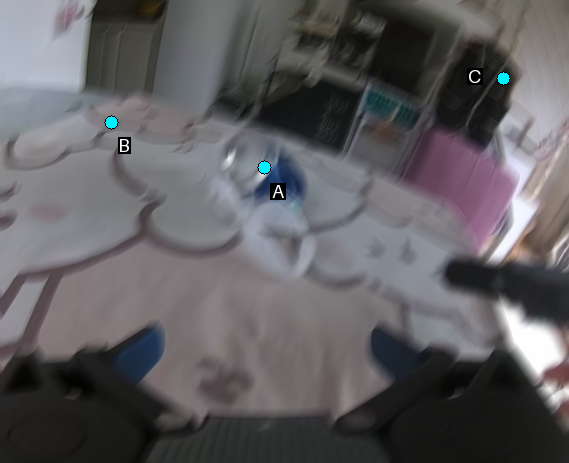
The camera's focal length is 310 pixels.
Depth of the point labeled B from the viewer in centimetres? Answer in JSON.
{"estimate_cm": 44.7}

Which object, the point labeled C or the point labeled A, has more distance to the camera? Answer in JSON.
{"estimate": "point labeled C"}

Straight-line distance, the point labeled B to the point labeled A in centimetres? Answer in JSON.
{"estimate_cm": 35.6}

